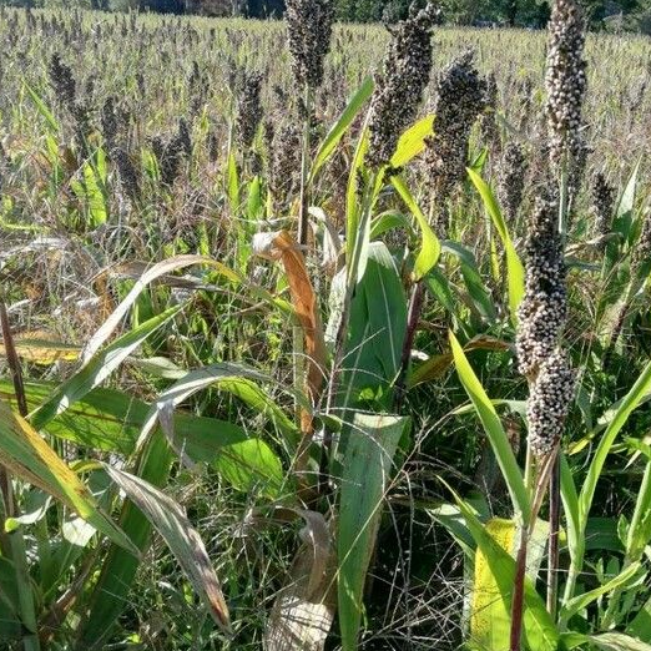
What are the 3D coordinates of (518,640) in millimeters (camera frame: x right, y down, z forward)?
(281, 459, 1158)

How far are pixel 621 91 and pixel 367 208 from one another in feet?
19.0

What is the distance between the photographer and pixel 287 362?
2187 mm

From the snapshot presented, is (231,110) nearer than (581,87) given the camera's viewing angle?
No

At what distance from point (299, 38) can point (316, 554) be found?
1.15 meters

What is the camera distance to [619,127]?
15.7 feet

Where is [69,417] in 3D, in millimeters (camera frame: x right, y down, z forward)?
(-523, 187, 1638)

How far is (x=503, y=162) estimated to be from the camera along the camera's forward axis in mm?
2520

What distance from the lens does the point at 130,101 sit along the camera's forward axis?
16.8 ft

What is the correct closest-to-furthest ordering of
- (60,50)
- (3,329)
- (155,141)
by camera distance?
(3,329), (155,141), (60,50)

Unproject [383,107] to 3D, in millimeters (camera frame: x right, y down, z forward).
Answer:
(121, -453, 1663)

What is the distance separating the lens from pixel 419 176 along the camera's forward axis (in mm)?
3402

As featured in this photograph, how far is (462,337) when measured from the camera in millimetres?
2254

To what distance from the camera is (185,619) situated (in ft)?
4.86

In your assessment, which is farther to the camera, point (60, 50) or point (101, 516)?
point (60, 50)

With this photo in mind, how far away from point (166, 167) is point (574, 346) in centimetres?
162

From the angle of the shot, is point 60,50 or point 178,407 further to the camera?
point 60,50

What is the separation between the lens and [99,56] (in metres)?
7.43

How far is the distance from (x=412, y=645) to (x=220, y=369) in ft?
2.12

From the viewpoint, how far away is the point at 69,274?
98.2 inches

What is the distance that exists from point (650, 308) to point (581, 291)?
22 cm

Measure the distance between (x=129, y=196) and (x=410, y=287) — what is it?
4.09ft

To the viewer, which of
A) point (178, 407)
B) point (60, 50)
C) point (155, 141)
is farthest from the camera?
point (60, 50)
